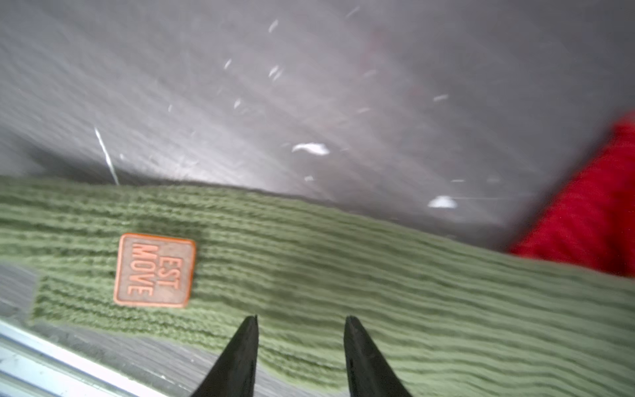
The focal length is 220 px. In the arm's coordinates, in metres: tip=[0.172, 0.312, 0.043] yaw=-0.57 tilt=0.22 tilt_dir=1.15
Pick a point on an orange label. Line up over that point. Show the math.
Orange label: pixel (154, 270)
Where the gripper would land: (312, 295)
Error right in the picture: about -0.071 m
Error up in the picture: about 0.018 m
Picture right, in the arm's axes = (cos(yaw), sin(yaw)) = (cos(-0.57), sin(-0.57)) = (0.842, -0.540)
Picture up, in the arm's axes = (-sin(yaw), cos(yaw)) = (0.540, 0.842)
Move = error right * picture right + error up * picture up = -0.071 * (0.842, -0.540) + 0.018 * (0.540, 0.842) = (-0.050, 0.053) m
New position = tip + move = (0.172, 0.312) + (-0.050, 0.053) = (0.122, 0.365) m
Length of the move = sqrt((-0.050)^2 + 0.053^2) = 0.073 m
Lined up before the move (within 0.02 m)? 0.073 >= 0.02, so no
